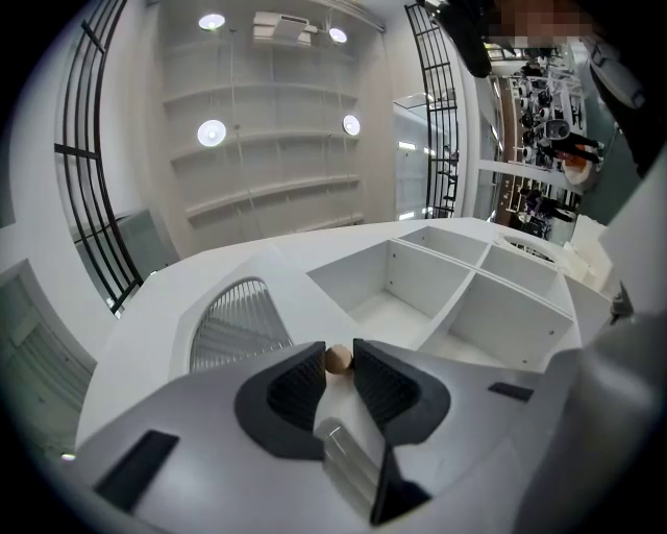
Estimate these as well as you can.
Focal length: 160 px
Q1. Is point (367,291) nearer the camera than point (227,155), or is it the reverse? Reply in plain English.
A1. Point (367,291) is nearer.

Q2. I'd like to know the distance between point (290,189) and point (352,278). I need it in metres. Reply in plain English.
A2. Straight line: 4.07 metres.

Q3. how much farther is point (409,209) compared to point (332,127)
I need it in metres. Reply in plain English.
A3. Looks like 1.83 metres.

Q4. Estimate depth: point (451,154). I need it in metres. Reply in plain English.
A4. Depth: 2.90 metres.

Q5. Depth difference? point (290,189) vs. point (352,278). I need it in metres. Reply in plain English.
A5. That's about 3.27 metres.

